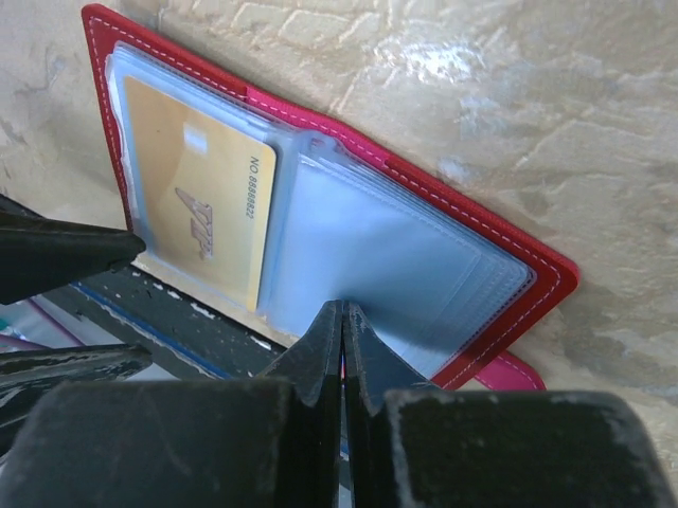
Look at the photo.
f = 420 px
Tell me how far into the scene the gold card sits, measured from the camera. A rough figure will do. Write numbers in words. Five inches.
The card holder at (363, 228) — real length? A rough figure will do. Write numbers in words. Six inches.
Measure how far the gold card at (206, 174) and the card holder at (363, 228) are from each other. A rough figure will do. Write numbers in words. Two inches.
